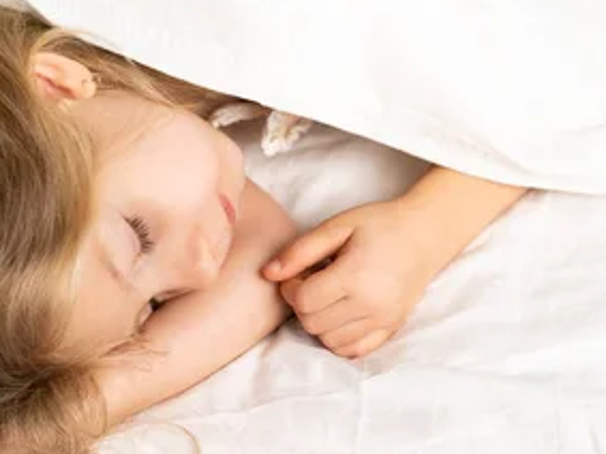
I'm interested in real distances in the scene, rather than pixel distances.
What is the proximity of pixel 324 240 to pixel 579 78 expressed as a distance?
0.22 metres

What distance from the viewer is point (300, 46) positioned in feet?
3.05

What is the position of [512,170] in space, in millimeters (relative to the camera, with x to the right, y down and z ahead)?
(147, -40, 945)

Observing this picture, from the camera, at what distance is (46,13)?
0.91 m

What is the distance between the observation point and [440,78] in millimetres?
942

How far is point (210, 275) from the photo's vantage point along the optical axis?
2.97ft

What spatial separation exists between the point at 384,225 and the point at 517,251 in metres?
0.09

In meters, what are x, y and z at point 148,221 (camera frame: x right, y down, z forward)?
(-0.10, 0.00, 0.89)

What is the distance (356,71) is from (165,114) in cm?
14

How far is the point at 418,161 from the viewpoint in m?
1.03

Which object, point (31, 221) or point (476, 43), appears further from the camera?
point (476, 43)

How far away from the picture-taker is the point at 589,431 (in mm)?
780

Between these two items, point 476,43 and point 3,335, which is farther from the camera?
point 476,43

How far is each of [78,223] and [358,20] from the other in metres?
0.26

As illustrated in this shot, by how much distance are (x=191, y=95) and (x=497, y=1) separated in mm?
235

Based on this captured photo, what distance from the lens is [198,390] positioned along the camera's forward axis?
0.90 metres

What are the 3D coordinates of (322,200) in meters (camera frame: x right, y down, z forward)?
(0.01, -0.02, 1.01)

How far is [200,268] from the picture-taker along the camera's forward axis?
35.4 inches

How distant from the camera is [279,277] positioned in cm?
93

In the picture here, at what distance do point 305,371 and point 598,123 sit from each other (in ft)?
0.92
